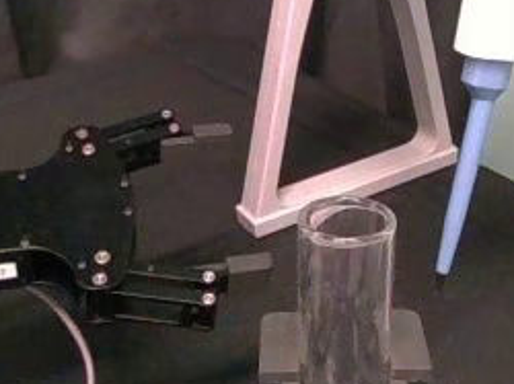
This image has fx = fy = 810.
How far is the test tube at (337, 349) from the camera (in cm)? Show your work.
True size: about 1.5 cm
Edge pixels: (303, 349), (389, 349)
Size in pixels = 389 - 303 = 86 px
Depth = focal length * true size / size in pixels = 810 * 1.5 / 86 = 14.1 cm
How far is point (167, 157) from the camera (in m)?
0.604
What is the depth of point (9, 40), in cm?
73.9
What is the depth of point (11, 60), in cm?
74.5
